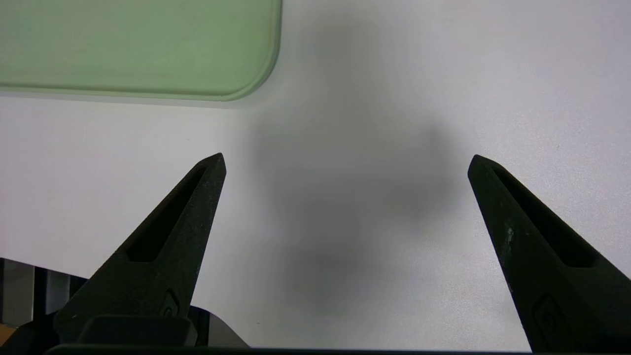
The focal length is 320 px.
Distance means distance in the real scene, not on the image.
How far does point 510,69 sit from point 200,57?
0.597 feet

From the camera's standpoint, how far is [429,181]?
0.18m

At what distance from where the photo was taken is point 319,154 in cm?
19.3

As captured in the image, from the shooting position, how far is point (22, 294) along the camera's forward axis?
40.5 cm

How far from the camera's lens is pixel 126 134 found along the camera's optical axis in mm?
231

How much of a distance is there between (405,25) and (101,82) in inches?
8.43

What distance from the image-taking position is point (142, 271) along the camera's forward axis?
2.72 inches

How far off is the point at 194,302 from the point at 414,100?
0.653 feet

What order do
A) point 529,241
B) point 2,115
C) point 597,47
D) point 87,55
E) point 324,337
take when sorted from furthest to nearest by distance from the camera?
point 2,115
point 87,55
point 324,337
point 597,47
point 529,241

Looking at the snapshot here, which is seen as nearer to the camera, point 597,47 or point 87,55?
point 597,47

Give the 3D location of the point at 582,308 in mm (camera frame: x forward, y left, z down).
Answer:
(63, -53, 26)

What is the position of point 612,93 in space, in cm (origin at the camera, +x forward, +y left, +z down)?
(15.2, -14.1, -4.1)

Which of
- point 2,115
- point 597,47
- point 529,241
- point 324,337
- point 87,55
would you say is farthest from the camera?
point 2,115

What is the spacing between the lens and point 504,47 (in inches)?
6.41

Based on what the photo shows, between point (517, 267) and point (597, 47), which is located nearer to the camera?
point (517, 267)

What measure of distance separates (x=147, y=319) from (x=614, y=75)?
21.0cm

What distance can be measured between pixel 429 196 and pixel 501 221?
8.3 centimetres

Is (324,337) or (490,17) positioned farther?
(324,337)

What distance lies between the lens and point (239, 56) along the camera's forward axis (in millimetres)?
200

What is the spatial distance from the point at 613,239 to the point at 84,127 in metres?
0.34

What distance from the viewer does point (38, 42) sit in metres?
0.24

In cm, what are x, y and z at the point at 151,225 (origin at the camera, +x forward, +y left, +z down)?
(8.2, 4.3, 1.2)

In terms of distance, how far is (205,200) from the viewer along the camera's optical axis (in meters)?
0.10
